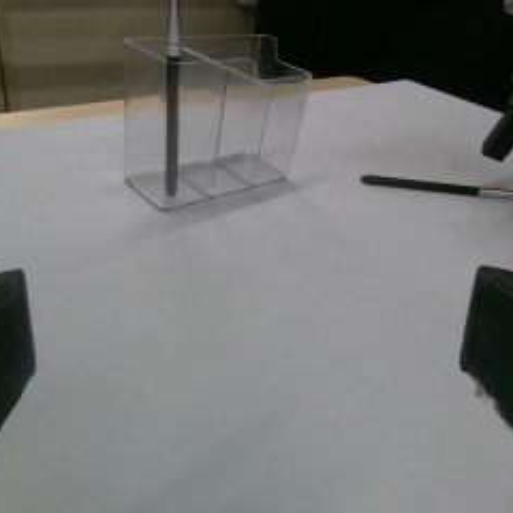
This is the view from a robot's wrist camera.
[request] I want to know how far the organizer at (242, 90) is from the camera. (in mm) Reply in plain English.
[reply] The z-distance from the camera to the organizer at (242, 90) is 304 mm.
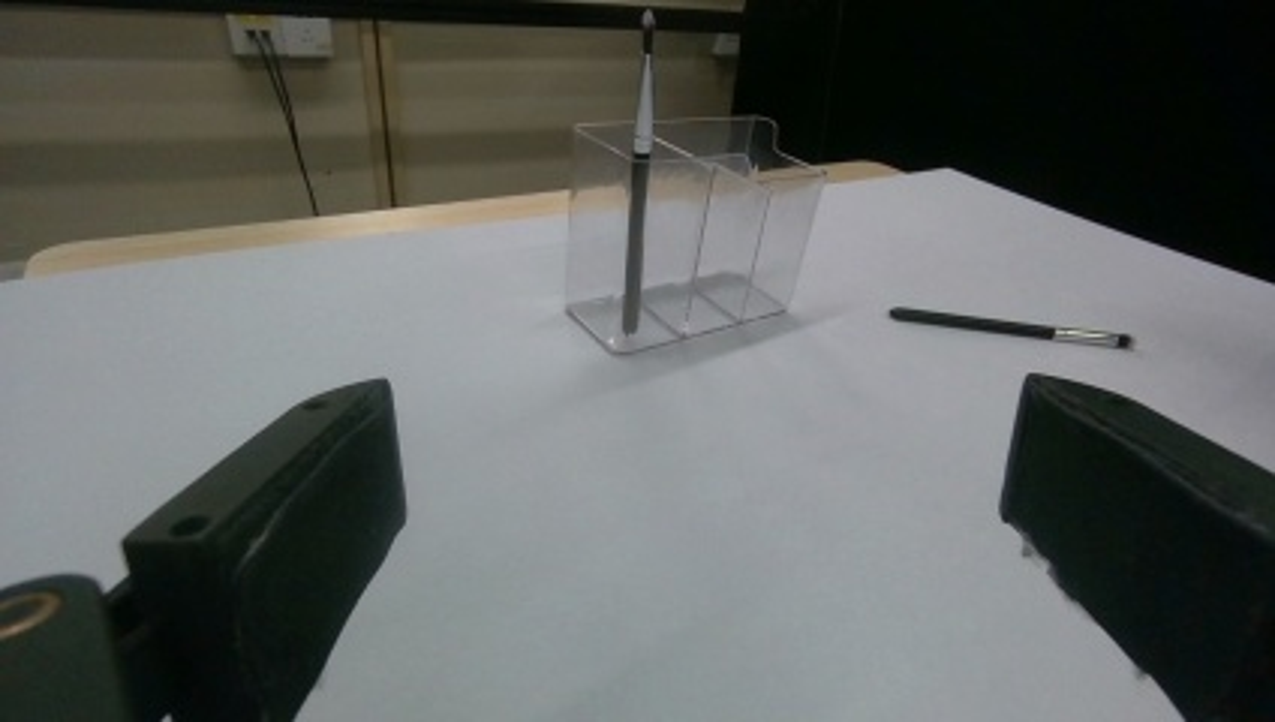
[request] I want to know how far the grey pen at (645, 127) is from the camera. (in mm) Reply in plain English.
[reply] The z-distance from the camera to the grey pen at (645, 127) is 271 mm.
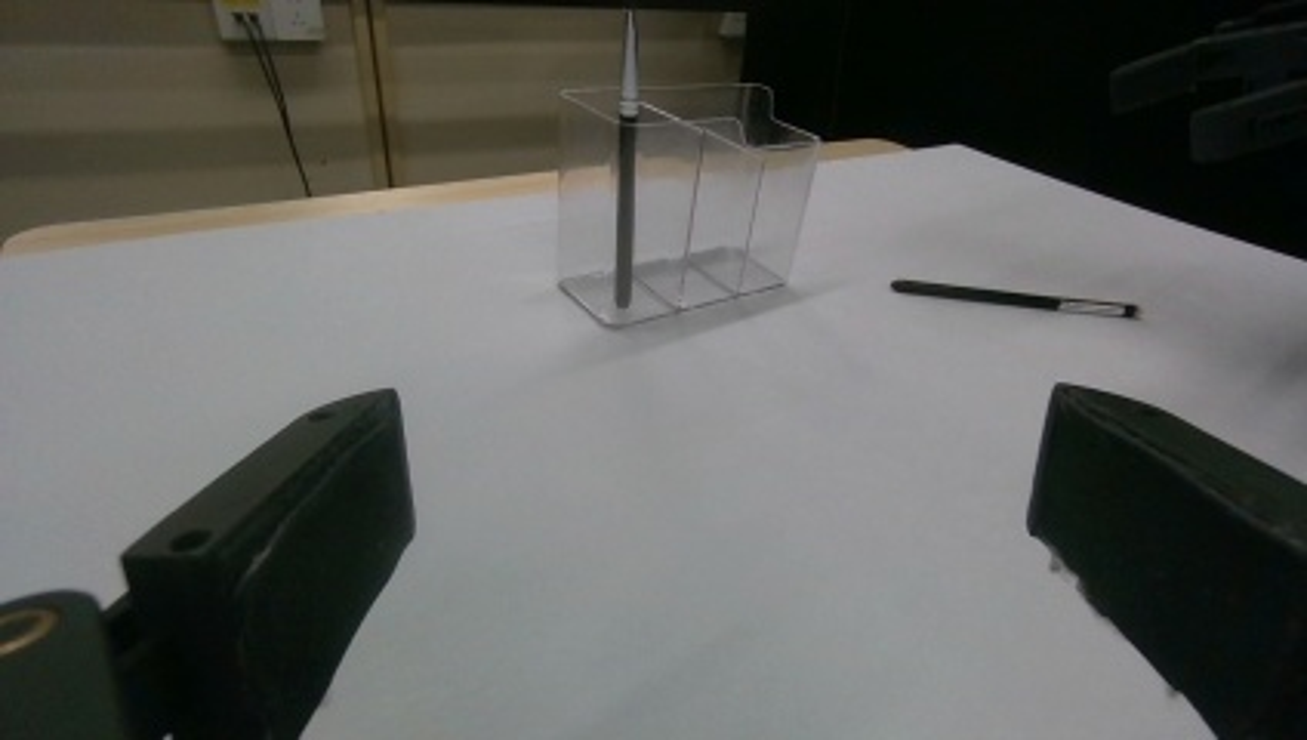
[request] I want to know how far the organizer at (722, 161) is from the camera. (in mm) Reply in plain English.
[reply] The z-distance from the camera to the organizer at (722, 161) is 315 mm.
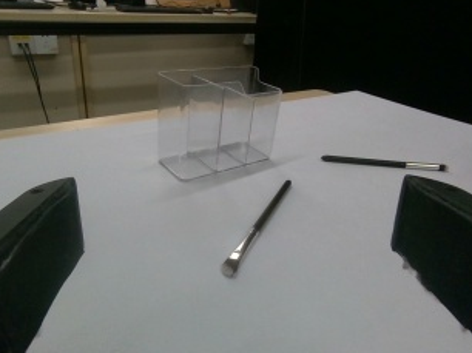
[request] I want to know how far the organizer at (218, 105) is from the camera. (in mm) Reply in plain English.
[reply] The z-distance from the camera to the organizer at (218, 105) is 326 mm.
